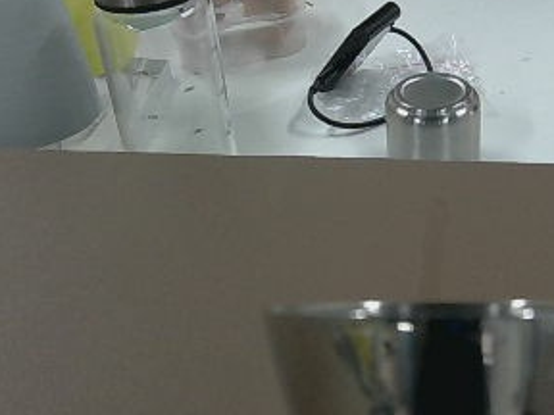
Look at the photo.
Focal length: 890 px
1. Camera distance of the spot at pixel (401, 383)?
Approx. 13.3cm.
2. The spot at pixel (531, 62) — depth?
Approx. 64.8cm.
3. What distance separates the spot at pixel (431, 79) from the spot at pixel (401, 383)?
Approx. 42.0cm.
